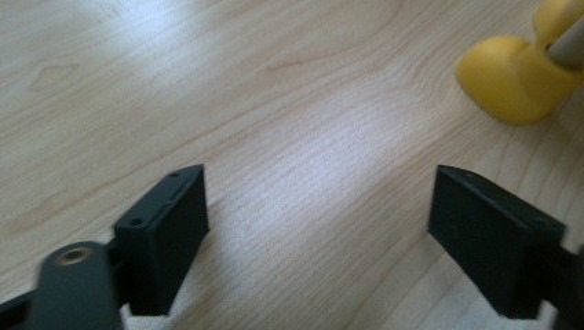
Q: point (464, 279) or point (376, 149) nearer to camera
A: Point (464, 279) sits closer.
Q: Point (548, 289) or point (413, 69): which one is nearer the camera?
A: Point (548, 289) is nearer the lens.
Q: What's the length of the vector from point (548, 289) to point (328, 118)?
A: I get 3.7 inches.
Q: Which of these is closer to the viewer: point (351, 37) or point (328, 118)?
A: Point (328, 118).
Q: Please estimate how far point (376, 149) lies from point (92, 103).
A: Somewhere around 4.8 inches.
